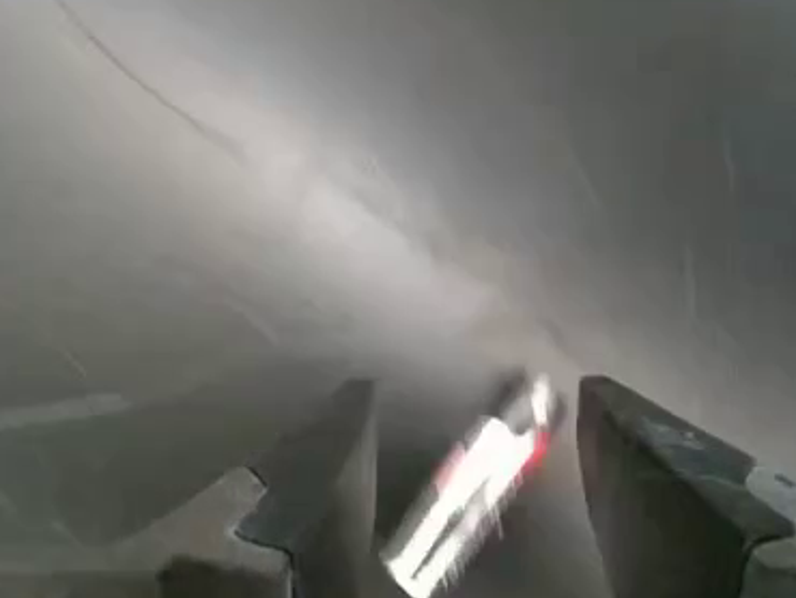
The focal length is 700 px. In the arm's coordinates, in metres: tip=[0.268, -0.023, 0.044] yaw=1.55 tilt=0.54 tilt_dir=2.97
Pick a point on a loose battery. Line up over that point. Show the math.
Loose battery: pixel (465, 485)
Going straight down, the gripper lands at: (436, 417)
Offset right in the image ≈ 0.007 m
Offset up in the image ≈ -0.015 m
Image right, in the arm's axes = (cos(yaw), sin(yaw)) = (cos(1.55), sin(1.55)) = (0.021, 1.000)
Image up, in the arm's axes = (-sin(yaw), cos(yaw)) = (-1.000, 0.021)
Move = offset right · image right + offset up · image up = 0.007 · (0.021, 1.000) + (-0.015) · (-1.000, 0.021) = (0.015, 0.007) m
New position = tip + move = (0.268, -0.023) + (0.015, 0.007) = (0.283, -0.016) m
Distance to move = √(0.015² + 0.007²) = 0.017 m
Lined up already (within 0.02 m)? 0.017 < 0.02, so yes
